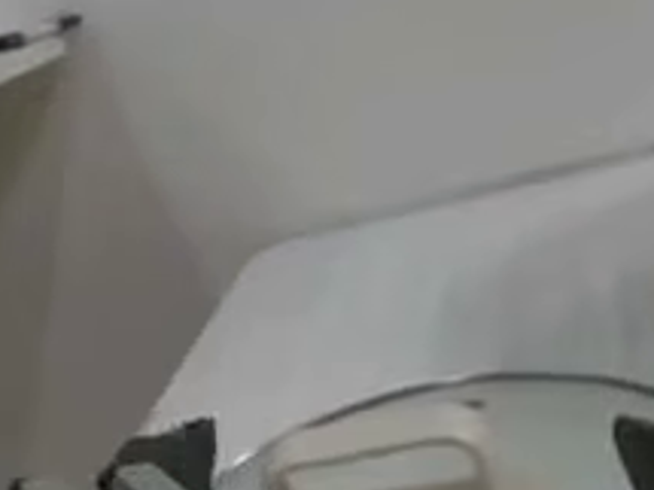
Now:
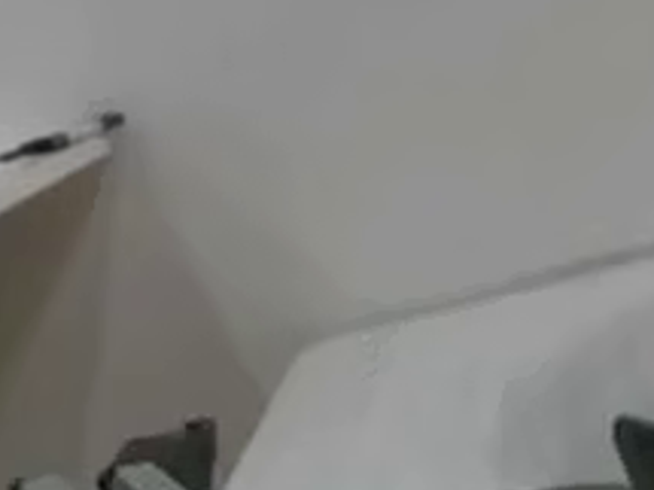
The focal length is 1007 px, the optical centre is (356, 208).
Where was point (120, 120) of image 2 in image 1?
[76, 20]
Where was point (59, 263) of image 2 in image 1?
[17, 165]
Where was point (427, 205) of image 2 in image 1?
[381, 113]
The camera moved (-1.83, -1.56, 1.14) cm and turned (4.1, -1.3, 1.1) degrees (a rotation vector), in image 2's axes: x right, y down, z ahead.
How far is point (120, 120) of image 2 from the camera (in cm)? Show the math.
In image 1: (76, 20)
Lens distortion: small
Corrected for the turn = (76, 20) rotated by (-4.1, 1.3, -1.1) degrees = (100, 100)
Shift in x = 100 − 120 = -20 px
Pixels from centre = 100 − 356 = -256 px
Depth = (focal length × move right − pixels from centre × move ahead) / shift = (1007 × (-1.83) − (-256) × 1.14) / (-20) = (-1842.81 − (-291.84)) / (-20) = -1550.97 / (-20) = 77.5 cm
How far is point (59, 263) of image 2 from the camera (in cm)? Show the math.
In image 1: (17, 165)
Lens distortion: small
Corrected for the turn = (17, 165) rotated by (-4.1, 1.3, -1.1) degrees = (42, 243)
Shift in y = 243 − 263 = -20 px
Pixels from centre = 243 − 208 = 35 px
Depth = (focal length × move down − pixels from centre × move ahead) / shift = (1007 × (-1.56) − 35 × 1.14) / (-20) = (-1570.92 − 39.9) / (-20) = -1610.82 / (-20) = 80.5 cm
